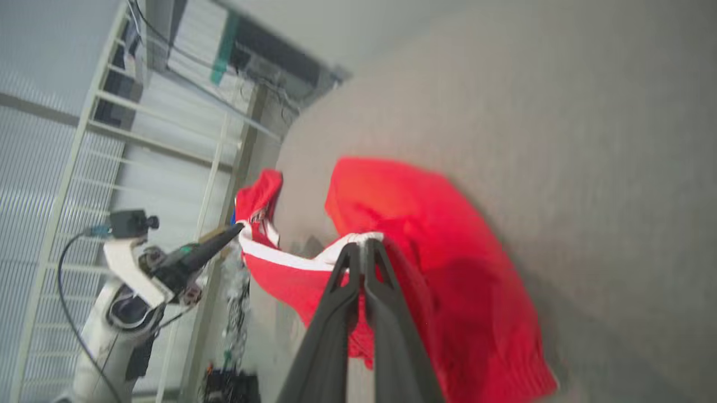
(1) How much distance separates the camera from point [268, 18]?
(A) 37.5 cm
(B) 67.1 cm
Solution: B
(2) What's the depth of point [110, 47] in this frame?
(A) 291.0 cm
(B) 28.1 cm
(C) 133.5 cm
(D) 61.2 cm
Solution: C
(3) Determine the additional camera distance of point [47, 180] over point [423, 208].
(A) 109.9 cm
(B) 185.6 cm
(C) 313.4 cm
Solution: A
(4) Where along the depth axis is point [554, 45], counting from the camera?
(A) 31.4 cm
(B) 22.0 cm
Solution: B
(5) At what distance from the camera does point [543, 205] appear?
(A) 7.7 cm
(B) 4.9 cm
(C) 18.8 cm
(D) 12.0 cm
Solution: C
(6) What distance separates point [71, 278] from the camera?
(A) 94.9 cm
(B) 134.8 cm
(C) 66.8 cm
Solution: B
